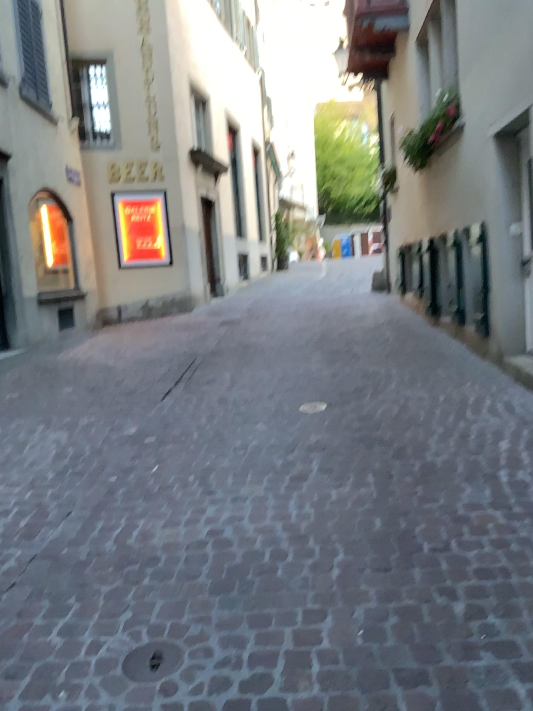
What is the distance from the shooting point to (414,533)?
8.32 feet

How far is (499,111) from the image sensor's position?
14.9 ft

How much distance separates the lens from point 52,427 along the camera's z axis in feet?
13.4

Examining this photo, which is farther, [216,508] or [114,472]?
[114,472]

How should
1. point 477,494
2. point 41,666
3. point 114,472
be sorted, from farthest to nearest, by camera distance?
point 114,472
point 477,494
point 41,666

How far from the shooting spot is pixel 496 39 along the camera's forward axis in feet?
14.6

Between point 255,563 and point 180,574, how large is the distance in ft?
1.00

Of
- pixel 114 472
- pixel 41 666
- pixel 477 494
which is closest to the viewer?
pixel 41 666

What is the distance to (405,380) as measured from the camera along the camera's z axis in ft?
15.3

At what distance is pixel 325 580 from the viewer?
227 cm

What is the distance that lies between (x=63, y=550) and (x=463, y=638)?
1709 mm

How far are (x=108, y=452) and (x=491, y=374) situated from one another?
2.90m

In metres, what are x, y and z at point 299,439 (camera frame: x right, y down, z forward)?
(0.22, 0.59, 3.83)

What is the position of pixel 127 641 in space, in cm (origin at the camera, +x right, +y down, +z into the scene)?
(-47, 100, 202)

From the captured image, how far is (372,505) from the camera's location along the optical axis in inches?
111

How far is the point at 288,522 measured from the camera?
2.74 meters

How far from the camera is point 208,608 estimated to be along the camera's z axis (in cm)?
217

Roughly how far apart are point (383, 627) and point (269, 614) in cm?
40

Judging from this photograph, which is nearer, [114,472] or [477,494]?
[477,494]

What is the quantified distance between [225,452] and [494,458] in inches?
61.6

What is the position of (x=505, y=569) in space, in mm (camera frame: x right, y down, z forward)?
(902, 833, 2236)

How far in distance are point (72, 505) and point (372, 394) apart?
234 centimetres
